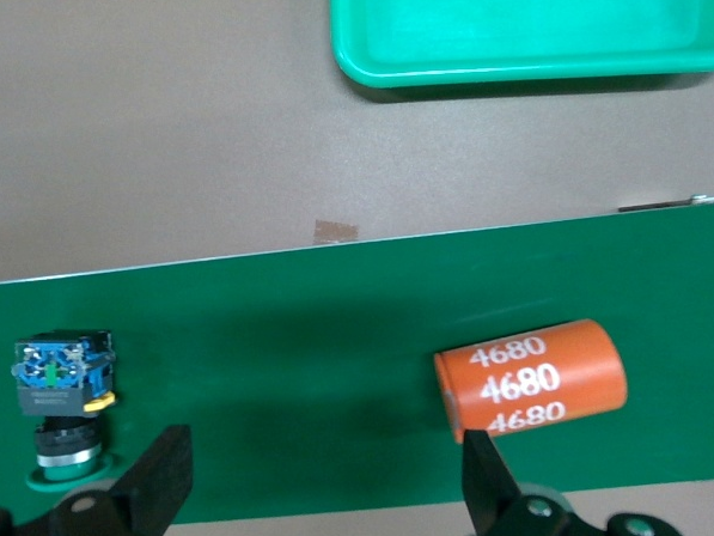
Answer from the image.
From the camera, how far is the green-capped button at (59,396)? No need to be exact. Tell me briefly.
Roughly 235 mm from the viewpoint.

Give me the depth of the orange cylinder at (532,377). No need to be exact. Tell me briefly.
It's 218 mm away.

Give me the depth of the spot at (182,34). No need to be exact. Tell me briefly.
307 mm from the camera.

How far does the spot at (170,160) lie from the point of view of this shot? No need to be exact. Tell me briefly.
Depth: 314 mm.

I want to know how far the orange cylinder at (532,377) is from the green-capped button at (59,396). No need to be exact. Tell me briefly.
roughly 237 mm

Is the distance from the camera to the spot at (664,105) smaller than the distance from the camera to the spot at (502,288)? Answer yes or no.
No.

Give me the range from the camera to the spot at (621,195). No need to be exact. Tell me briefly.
The depth is 302 mm.

